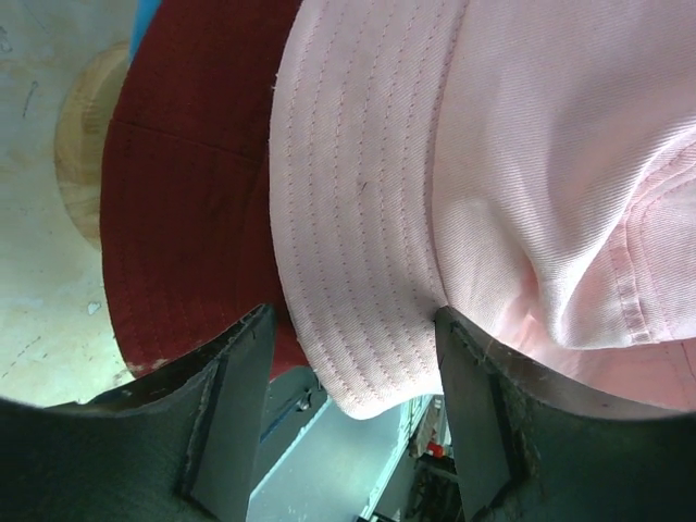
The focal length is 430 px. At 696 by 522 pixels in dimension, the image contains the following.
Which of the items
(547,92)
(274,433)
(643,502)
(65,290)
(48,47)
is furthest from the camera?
(274,433)

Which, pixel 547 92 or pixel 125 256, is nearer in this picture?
pixel 547 92

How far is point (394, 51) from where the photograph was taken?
4.76 inches

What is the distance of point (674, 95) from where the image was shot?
11.5cm

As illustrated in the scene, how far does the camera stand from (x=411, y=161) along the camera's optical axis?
0.417ft

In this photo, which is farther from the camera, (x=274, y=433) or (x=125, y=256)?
(x=274, y=433)

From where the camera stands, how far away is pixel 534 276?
0.142 m

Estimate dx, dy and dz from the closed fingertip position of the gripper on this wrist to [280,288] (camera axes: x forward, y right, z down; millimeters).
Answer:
(1, -27, -10)

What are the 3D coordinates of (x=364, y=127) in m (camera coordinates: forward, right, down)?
(0.125, 0.003, -0.040)

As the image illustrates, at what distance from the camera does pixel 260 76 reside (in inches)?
5.45

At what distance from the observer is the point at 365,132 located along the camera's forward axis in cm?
12.6

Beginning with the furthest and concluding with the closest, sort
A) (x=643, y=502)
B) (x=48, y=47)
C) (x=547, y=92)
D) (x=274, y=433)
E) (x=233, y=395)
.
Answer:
1. (x=274, y=433)
2. (x=48, y=47)
3. (x=547, y=92)
4. (x=233, y=395)
5. (x=643, y=502)

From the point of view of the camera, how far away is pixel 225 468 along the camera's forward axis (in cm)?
9.0

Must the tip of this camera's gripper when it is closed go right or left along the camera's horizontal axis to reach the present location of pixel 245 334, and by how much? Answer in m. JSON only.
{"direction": "left", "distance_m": 0.030}

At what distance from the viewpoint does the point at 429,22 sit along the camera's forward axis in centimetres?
11.9

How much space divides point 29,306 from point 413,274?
0.214 m

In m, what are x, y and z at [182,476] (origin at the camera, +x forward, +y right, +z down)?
(0.069, -0.028, 0.035)

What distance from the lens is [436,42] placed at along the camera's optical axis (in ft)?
0.394

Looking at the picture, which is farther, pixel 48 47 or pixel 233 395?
pixel 48 47

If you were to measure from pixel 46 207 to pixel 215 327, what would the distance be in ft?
0.459

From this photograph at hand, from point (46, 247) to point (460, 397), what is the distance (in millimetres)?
231

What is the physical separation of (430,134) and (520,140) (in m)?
0.026

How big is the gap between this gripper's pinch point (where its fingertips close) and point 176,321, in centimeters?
6.7

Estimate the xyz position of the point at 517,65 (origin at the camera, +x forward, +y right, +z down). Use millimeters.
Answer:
(119, 46, -56)

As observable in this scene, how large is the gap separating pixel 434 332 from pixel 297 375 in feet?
1.264

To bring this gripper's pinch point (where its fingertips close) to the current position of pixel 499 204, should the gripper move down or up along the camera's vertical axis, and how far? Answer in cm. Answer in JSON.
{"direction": "up", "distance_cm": 3.6}

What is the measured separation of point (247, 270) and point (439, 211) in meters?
0.070
